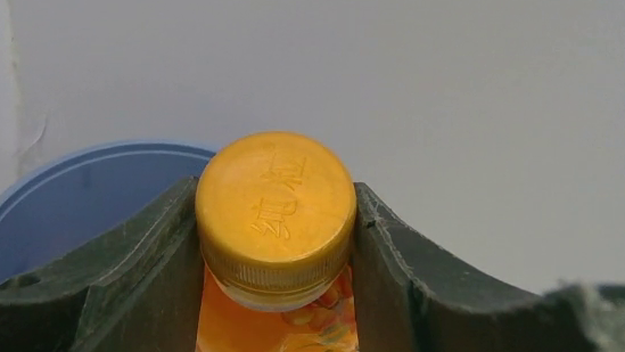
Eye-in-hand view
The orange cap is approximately 36 mm in width.
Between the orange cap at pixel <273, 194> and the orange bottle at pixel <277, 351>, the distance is 52 mm.
